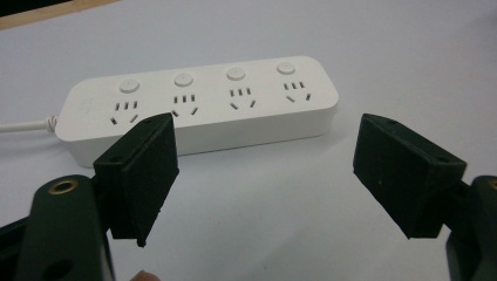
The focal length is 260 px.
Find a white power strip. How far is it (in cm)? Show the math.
Pixel: (244, 103)
Opposite edges: (57, 126), (335, 92)
Size in the image = √((335 − 57)² + (126 − 92)²) = 280 px
Real size ≈ 19.9 cm
Distance = focal length × real size ÷ size in the image = 260 × 19.9 ÷ 280 = 18.5 cm
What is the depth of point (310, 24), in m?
0.33
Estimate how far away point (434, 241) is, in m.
0.15
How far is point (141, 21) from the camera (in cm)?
33.1
